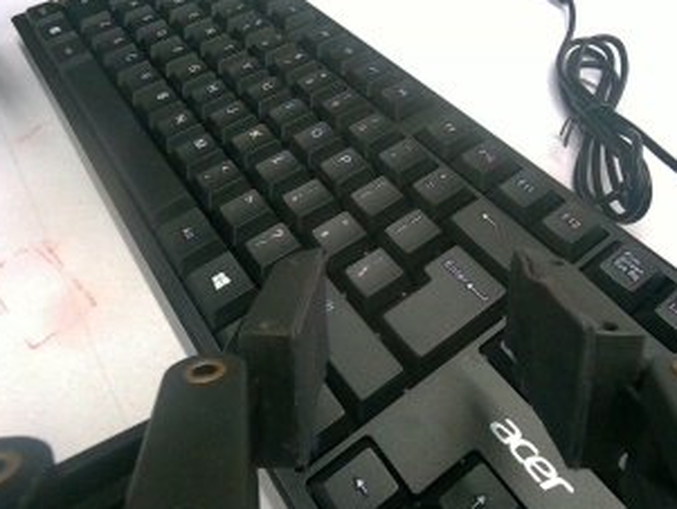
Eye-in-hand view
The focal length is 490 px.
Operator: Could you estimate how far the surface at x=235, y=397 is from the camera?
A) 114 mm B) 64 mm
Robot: B) 64 mm
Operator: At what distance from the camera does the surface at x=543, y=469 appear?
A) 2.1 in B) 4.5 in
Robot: B) 4.5 in
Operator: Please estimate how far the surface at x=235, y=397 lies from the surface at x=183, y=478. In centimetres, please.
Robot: 1.3 cm
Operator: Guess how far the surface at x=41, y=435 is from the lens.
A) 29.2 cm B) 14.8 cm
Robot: B) 14.8 cm
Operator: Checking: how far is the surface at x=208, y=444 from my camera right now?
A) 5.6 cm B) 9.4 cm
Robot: A) 5.6 cm
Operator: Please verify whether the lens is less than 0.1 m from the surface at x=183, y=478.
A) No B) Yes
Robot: B) Yes
